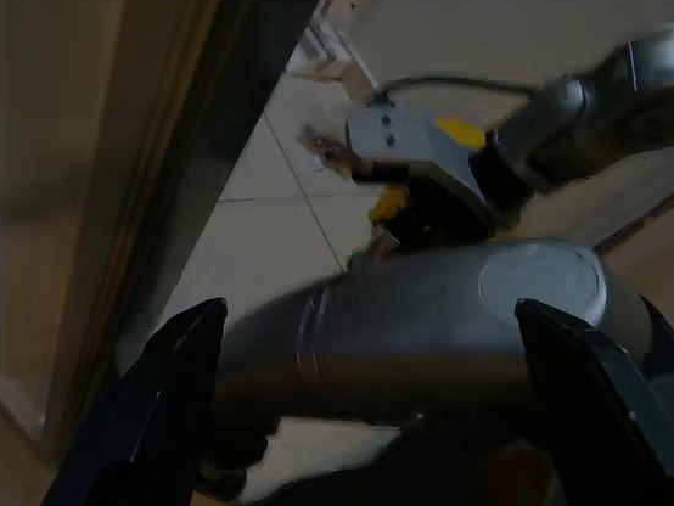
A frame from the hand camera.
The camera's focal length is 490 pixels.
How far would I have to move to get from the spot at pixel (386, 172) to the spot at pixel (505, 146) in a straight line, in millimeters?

77 millimeters

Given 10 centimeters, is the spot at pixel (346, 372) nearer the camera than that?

No

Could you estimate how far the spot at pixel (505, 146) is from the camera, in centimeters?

28.4 centimeters

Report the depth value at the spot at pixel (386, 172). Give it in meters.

0.263 meters

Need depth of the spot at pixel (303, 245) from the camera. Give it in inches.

42.5 inches

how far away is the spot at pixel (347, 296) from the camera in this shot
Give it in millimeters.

285 millimeters

